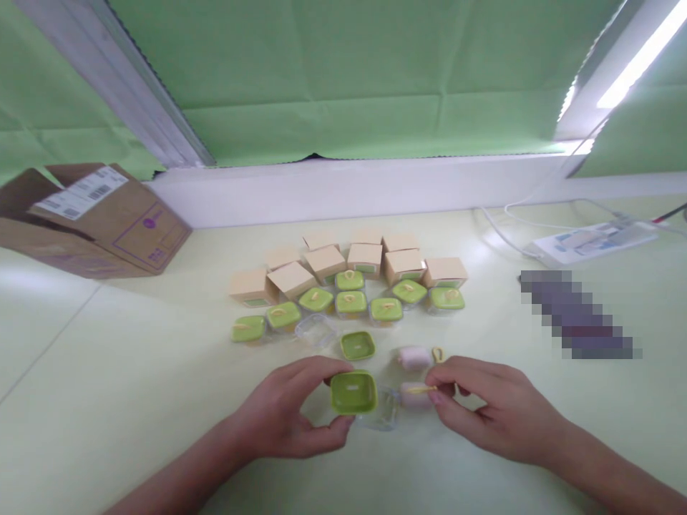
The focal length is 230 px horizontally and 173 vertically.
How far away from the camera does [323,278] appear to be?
0.379 metres

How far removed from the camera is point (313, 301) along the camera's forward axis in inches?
13.17

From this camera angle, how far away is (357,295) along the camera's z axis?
0.337 metres

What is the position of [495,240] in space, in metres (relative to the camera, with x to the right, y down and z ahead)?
(0.315, -0.047, 0.471)

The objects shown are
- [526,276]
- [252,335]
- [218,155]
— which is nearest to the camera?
[252,335]

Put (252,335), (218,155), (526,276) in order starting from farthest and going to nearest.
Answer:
(218,155) > (526,276) > (252,335)

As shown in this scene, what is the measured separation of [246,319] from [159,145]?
1.497 feet

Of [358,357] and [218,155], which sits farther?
[218,155]

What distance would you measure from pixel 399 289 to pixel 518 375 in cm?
17.3

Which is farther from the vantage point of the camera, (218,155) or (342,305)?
(218,155)

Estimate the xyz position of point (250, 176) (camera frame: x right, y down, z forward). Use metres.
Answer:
(-0.176, -0.205, 0.457)

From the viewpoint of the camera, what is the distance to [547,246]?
40.2cm

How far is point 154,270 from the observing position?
0.458m

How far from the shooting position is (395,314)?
0.314 metres

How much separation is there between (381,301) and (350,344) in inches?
3.54

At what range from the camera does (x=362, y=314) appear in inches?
13.24

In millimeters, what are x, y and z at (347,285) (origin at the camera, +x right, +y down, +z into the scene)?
(6, 57, 358)

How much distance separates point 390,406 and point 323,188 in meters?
0.452

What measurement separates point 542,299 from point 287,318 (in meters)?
0.398

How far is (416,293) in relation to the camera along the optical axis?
0.332 m

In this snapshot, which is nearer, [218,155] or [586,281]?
[586,281]

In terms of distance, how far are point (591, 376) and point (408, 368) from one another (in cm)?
24.2

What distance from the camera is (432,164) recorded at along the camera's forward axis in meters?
0.448
